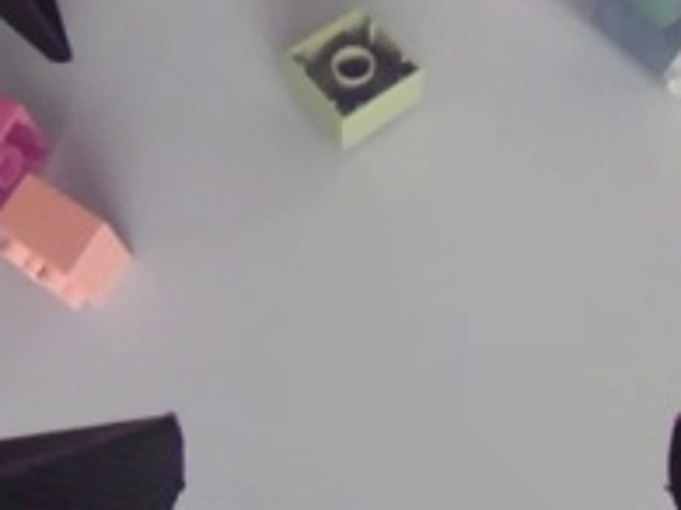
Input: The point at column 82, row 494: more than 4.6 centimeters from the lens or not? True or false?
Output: true
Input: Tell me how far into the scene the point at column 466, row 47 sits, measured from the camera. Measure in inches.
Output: 10.5 inches
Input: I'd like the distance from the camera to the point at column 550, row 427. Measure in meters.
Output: 0.223 meters
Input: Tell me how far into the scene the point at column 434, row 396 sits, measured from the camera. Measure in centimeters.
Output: 22.7 centimeters
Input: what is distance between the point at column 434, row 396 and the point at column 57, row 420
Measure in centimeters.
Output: 11.3 centimeters
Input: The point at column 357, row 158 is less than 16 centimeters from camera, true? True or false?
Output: false
